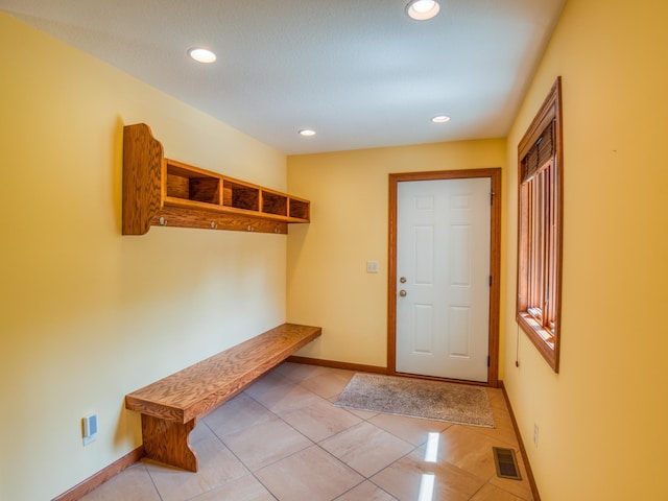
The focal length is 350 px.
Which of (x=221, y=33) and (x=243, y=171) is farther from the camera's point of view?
(x=243, y=171)

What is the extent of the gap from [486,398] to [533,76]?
8.40 feet

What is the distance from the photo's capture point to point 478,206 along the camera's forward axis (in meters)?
3.37

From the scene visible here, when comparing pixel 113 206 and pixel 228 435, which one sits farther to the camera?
pixel 228 435

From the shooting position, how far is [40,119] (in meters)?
1.71

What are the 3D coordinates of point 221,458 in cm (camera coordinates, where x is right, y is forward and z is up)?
(-71, 222, -133)

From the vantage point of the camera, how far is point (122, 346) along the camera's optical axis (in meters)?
2.11

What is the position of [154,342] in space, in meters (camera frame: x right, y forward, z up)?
(-1.19, 2.32, -0.61)

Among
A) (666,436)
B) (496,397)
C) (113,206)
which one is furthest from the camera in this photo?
(496,397)

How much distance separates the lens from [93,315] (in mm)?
1947

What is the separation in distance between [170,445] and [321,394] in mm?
1381

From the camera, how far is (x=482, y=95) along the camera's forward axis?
2.38 m

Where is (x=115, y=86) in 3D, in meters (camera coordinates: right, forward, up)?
(-1.29, 2.06, 0.97)

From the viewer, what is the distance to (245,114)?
2762 mm

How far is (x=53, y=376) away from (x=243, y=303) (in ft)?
5.31

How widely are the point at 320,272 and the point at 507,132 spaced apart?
2.28 metres

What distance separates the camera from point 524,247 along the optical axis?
2.58 meters

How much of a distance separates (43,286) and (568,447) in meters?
2.47

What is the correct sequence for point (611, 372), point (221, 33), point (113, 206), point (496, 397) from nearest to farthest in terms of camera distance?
point (611, 372)
point (221, 33)
point (113, 206)
point (496, 397)

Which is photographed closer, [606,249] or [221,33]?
[606,249]

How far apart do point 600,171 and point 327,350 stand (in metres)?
3.22

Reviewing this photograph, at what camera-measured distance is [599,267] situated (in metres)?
1.14

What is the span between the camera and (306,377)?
141 inches
